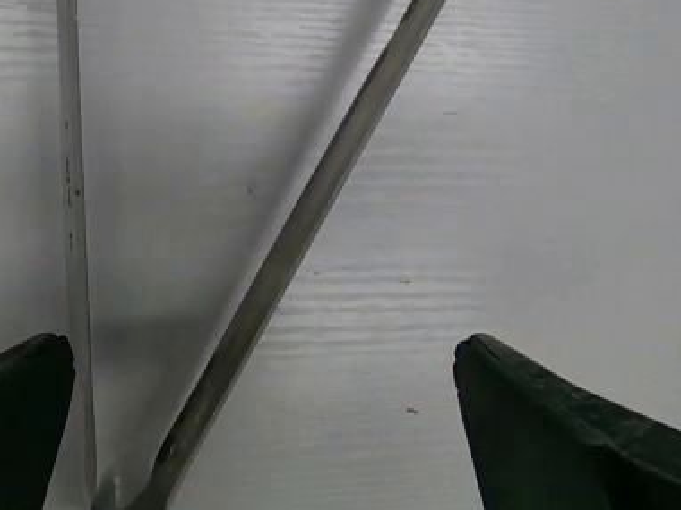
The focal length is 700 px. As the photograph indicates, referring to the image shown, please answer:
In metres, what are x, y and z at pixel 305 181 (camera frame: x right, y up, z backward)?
(-0.010, 0.020, -0.195)

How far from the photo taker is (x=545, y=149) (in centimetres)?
22.2

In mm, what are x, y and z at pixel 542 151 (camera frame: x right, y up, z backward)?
(62, 32, -221)

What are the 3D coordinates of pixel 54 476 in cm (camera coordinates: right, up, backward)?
(-7.8, -6.1, -18.4)

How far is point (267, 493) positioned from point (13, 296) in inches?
3.72

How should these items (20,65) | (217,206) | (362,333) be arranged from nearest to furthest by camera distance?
1. (20,65)
2. (217,206)
3. (362,333)

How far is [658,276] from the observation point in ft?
0.816

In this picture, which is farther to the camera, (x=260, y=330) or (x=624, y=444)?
(x=260, y=330)

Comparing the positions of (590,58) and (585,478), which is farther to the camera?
(590,58)

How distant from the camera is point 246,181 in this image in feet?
0.619

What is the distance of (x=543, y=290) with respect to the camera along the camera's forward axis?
23.2cm

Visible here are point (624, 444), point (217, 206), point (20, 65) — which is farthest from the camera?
point (217, 206)

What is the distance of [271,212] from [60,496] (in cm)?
9.8

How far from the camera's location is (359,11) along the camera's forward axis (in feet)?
0.627

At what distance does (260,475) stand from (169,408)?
0.036m

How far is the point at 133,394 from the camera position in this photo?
188 millimetres

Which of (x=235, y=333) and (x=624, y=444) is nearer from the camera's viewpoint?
(x=624, y=444)

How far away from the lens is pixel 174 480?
0.642 feet

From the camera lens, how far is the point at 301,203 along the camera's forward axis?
195 millimetres

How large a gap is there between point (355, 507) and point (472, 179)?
4.28 inches

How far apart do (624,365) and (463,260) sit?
7.9 cm

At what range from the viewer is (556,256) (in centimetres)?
23.1

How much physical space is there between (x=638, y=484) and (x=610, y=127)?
176 mm
